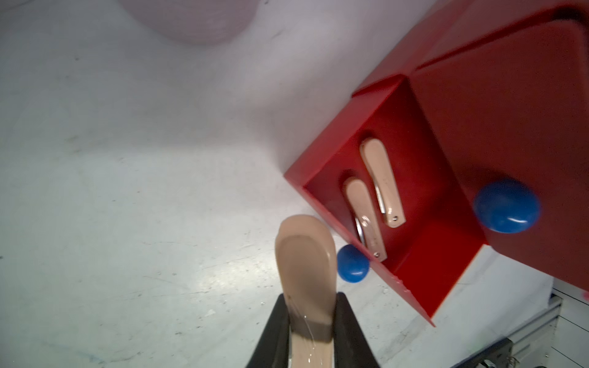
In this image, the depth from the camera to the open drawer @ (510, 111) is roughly 10.2 centimetres.
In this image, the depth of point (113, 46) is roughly 13.4 centimetres.
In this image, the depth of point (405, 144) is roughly 23.0 centimetres.
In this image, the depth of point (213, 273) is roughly 18.2 centimetres.
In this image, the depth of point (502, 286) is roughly 37.3 centimetres.
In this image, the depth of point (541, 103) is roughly 9.1 centimetres.
